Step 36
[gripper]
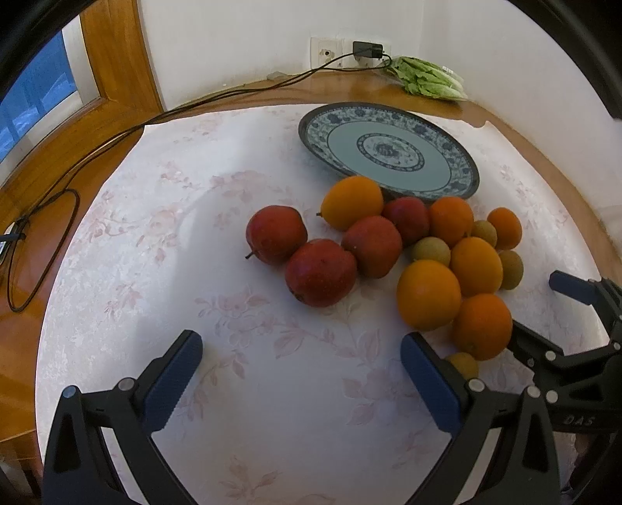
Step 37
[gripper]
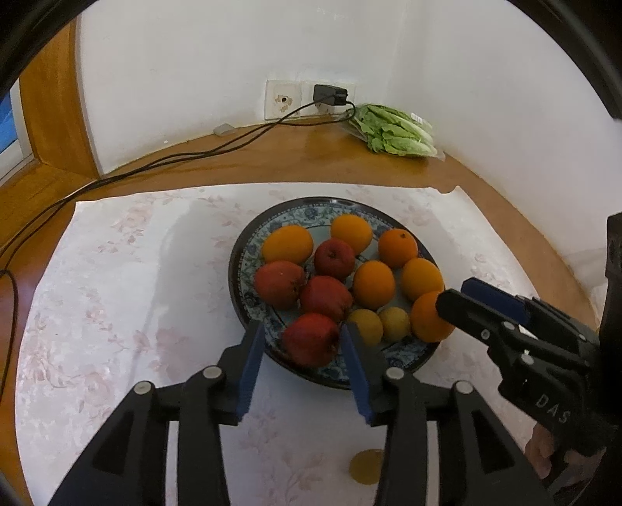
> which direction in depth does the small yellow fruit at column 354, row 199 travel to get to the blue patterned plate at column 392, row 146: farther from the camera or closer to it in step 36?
farther
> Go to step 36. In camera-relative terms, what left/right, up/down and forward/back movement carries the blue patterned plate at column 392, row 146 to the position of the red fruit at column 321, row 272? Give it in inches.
left: 3.2 in, down: 4.7 in and back: 3.8 in
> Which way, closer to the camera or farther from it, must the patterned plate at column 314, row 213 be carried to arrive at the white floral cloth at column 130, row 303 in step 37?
closer
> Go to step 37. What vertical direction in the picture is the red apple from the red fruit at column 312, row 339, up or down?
up
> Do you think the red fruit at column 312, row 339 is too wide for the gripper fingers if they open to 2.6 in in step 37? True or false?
false
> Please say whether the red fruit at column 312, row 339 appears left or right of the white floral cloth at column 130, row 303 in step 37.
right
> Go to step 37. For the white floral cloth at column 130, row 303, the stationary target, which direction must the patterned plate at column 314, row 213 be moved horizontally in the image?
left
